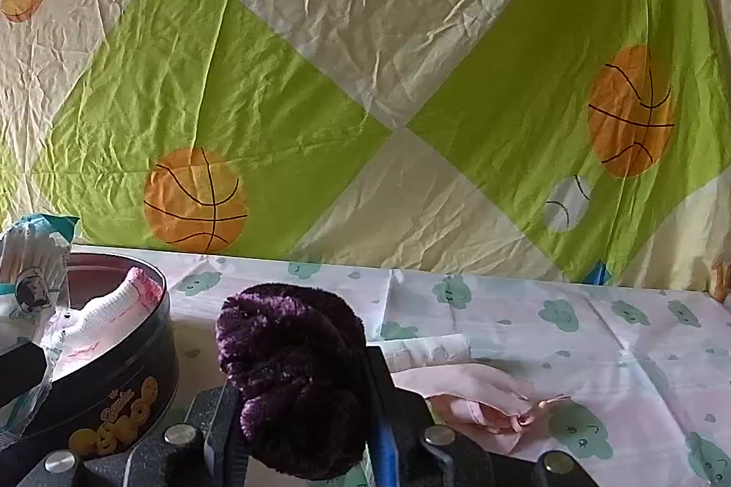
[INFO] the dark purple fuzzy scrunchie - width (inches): 1.2
